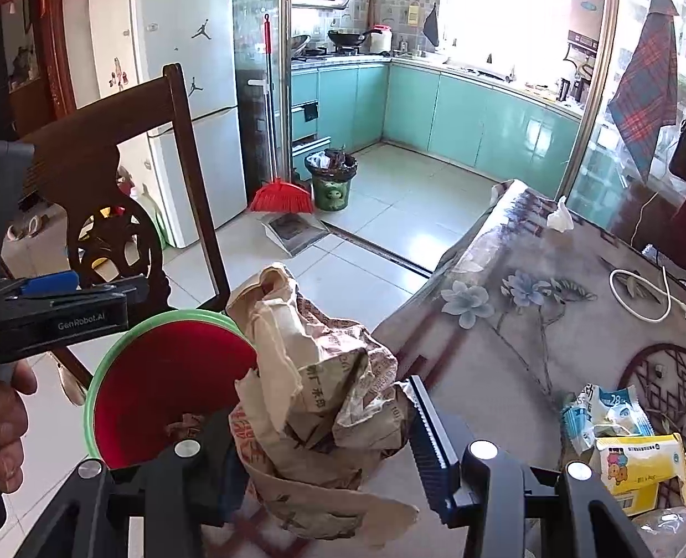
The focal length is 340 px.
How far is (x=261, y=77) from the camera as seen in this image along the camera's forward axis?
1.36 meters

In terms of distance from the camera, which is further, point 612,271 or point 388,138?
point 388,138

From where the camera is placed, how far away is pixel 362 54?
2.21 m

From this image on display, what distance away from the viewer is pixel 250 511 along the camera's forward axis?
18.1 centimetres

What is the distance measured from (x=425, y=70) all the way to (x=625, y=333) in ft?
8.25

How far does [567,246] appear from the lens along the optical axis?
0.44m

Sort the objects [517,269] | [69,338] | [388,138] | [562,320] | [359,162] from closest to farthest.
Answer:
[69,338], [562,320], [517,269], [359,162], [388,138]

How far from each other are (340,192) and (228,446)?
1795mm

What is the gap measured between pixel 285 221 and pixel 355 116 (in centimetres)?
116.0

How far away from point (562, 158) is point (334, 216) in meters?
1.70

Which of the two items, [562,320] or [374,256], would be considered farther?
[374,256]

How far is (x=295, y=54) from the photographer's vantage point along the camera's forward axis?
5.390 feet

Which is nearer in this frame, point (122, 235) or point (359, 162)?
point (122, 235)

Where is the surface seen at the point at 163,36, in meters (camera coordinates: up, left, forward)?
(0.955, 0.681, 0.932)

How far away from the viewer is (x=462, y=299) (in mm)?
342

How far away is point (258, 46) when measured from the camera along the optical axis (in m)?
1.27

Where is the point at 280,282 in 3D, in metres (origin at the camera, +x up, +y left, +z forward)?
(-0.001, 0.021, 0.112)

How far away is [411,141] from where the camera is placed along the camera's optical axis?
8.610 ft

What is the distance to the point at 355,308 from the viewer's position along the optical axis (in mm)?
1344

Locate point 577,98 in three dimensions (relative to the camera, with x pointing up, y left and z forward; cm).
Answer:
(136.8, -174.2, 181.9)

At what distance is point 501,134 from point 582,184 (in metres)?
1.51

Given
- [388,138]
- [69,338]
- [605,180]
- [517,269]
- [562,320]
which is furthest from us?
[388,138]

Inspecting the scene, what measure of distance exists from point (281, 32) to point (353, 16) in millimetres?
1822
